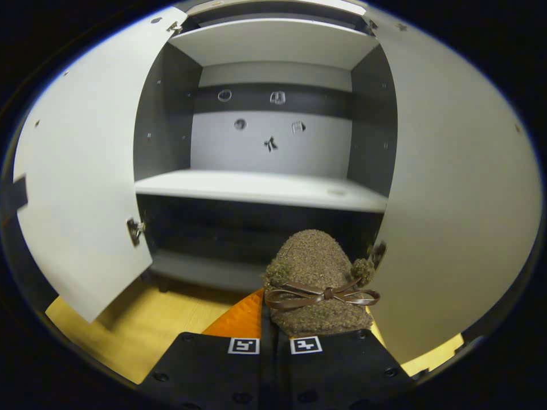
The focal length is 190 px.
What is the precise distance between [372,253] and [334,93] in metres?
0.522

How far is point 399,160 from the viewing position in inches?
9.22

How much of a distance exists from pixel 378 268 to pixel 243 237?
35.1cm

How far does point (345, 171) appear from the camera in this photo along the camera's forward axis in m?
0.529

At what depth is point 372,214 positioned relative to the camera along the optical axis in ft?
1.035

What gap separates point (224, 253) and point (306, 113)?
1.631 ft

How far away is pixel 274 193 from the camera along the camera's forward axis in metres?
0.297

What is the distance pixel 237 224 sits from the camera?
56.0 cm

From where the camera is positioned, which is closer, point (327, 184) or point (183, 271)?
point (183, 271)

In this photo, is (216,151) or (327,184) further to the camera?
(216,151)

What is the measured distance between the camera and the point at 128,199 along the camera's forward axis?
266 mm

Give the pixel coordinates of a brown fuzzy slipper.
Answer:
(313, 267)

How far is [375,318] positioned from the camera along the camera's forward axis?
0.675ft

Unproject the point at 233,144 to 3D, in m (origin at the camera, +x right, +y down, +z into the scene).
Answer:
(-0.123, -0.211, 0.522)

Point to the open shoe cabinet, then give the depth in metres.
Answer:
(258, 188), 0.324 metres

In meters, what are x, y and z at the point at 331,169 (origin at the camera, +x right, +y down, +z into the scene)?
(0.178, -0.123, 0.531)

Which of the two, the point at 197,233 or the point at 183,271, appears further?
the point at 197,233

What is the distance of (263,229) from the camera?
21.52 inches

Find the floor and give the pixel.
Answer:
(133, 335)

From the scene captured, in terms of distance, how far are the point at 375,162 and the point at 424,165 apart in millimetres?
172
